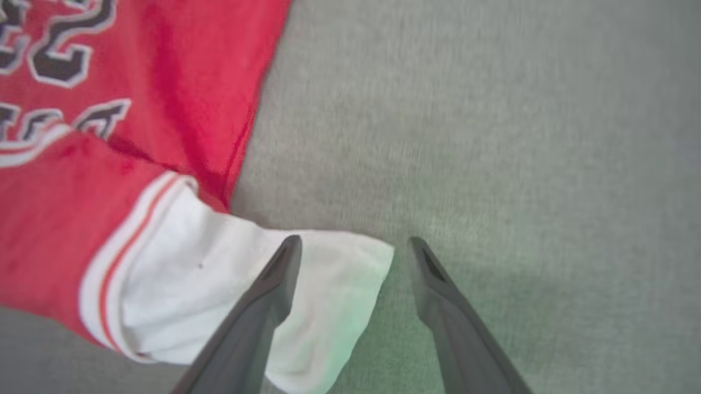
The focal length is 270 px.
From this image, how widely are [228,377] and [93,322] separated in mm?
72

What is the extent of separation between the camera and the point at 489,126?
0.470ft

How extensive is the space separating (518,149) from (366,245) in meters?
0.096

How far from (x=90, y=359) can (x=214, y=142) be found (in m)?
0.127

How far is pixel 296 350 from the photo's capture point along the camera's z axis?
11.2 centimetres

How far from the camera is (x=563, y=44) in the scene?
0.158 m

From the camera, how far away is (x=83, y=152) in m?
0.126

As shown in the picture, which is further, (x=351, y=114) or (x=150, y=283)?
(x=351, y=114)

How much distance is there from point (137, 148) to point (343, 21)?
0.437 feet

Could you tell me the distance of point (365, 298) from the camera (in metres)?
0.119

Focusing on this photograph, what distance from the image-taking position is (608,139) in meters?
0.144

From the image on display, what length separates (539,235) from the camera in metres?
0.132

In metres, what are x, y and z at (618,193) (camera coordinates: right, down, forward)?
(0.144, -0.001, 0.137)

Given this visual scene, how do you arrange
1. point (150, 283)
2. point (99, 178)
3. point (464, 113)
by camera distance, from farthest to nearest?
point (464, 113) → point (99, 178) → point (150, 283)

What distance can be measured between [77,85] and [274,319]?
0.182m

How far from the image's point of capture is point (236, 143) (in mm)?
139

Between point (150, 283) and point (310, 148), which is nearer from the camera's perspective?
point (150, 283)

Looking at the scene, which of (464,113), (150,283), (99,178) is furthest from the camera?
(464,113)

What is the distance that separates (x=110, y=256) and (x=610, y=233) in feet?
0.727

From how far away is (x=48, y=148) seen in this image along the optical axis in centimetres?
12.8

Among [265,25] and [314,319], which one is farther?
[265,25]

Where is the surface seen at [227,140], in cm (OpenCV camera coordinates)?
(-6.2, -2.8, 13.9)

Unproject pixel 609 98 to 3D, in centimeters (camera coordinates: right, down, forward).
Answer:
(15.2, -5.6, 15.0)
